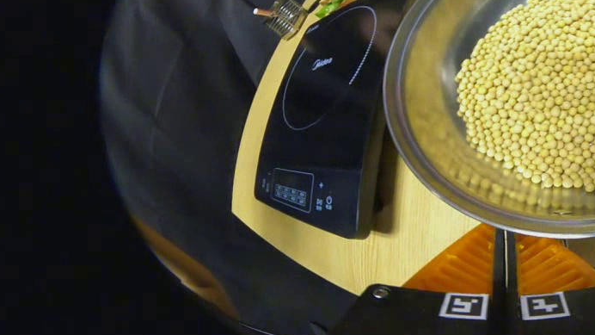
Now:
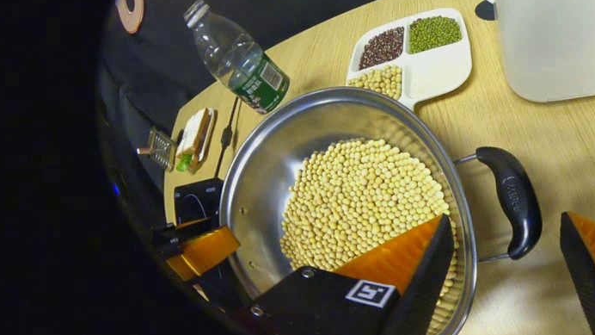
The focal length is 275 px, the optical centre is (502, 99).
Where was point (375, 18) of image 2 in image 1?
out of view
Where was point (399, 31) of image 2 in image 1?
out of view
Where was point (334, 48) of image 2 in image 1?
out of view
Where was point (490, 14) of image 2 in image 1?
out of view
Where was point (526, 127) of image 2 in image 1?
out of view
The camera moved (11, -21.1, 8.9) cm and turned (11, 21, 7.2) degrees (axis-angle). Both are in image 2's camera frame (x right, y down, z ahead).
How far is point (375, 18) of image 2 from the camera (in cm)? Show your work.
In image 1: out of view, so can't triangulate
Estimated depth ≈ 39.8 cm
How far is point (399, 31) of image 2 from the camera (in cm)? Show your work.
In image 1: out of view, so can't triangulate
Estimated depth ≈ 34.4 cm
